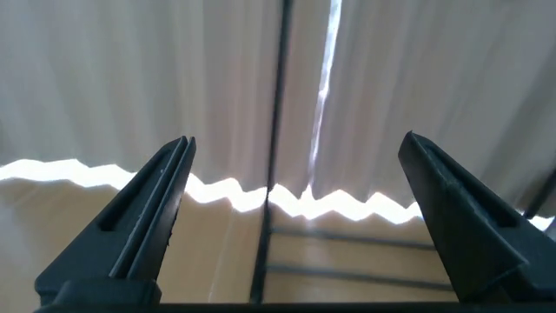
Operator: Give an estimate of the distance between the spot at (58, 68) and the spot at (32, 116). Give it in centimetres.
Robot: 26.7 centimeters.
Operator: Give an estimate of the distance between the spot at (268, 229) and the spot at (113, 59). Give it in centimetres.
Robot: 75.6 centimeters.
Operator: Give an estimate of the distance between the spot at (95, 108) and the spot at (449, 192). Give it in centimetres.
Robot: 116.5 centimeters.
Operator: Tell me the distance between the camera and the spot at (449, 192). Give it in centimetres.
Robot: 14.5 centimeters.
